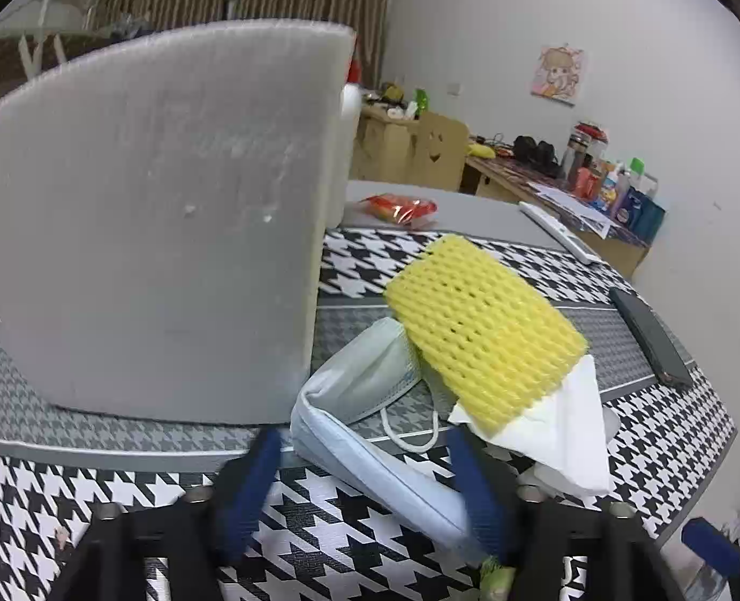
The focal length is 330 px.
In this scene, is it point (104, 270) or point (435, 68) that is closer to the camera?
point (104, 270)

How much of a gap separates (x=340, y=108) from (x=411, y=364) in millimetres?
138

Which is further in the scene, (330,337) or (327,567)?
(330,337)

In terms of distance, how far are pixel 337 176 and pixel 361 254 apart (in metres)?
0.078

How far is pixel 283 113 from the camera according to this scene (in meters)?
0.068

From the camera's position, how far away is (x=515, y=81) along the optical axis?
4.437 feet

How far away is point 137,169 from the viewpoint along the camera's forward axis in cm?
6.6

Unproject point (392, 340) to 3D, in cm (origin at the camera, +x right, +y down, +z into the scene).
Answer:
(1.1, 2.0, 16.8)

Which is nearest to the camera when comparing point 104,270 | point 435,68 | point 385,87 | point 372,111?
point 104,270

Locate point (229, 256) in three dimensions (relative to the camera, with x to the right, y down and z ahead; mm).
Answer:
(-40, -14, 89)

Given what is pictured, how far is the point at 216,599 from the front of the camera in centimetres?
3.7

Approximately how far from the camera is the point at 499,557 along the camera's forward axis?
5.7 centimetres

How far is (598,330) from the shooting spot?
283mm

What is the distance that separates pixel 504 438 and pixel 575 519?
0.258 feet

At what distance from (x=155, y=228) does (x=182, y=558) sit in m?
0.085

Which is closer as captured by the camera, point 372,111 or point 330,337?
point 330,337

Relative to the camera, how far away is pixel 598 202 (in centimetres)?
93.3

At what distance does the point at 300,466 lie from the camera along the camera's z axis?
5.36 inches

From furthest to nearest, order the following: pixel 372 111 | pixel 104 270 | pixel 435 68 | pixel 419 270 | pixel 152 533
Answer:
1. pixel 435 68
2. pixel 372 111
3. pixel 419 270
4. pixel 104 270
5. pixel 152 533

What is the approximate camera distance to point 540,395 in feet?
0.453

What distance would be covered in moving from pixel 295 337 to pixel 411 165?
135.2 centimetres

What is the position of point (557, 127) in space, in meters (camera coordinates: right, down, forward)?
(0.845, -0.819, 1.179)

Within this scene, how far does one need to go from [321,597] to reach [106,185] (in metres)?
0.161
